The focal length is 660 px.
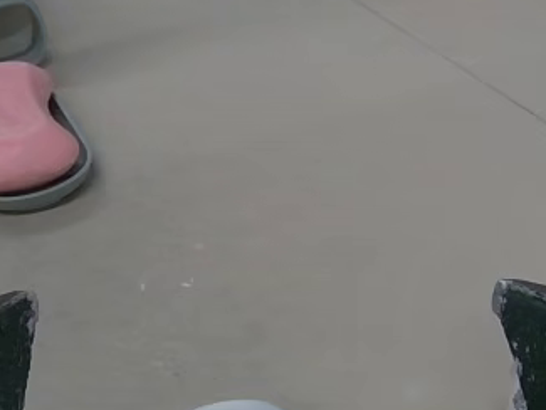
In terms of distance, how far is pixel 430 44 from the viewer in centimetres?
37.6

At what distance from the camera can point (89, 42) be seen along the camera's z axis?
0.372 m

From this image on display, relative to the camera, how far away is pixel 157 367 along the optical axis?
0.196 meters

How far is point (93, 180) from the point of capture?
0.271 m

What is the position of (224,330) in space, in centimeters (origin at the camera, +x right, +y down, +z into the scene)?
(-1.6, 4.0, 20.8)

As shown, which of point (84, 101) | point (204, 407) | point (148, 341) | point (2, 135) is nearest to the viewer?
point (204, 407)

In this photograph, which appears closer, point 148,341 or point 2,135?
point 148,341

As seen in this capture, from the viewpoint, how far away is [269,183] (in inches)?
10.59

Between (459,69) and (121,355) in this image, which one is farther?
(459,69)

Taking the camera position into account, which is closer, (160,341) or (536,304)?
(536,304)

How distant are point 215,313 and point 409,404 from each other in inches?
2.63

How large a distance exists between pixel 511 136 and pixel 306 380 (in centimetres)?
16.5

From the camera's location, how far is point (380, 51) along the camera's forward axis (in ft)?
1.212

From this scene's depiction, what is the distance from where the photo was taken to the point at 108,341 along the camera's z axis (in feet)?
0.668

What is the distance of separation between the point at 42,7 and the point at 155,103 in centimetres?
14.3

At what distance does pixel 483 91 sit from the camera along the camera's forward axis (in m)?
0.333

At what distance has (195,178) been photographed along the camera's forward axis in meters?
0.272

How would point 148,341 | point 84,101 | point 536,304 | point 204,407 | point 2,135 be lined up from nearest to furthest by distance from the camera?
1. point 536,304
2. point 204,407
3. point 148,341
4. point 2,135
5. point 84,101

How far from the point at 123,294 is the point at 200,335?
0.108 ft

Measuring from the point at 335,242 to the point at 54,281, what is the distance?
0.101 meters

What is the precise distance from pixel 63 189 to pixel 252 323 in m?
0.100

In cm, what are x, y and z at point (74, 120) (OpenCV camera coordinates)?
(-9.4, -4.0, 30.8)

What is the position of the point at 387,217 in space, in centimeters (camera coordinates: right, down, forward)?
(4.2, 0.5, 25.2)
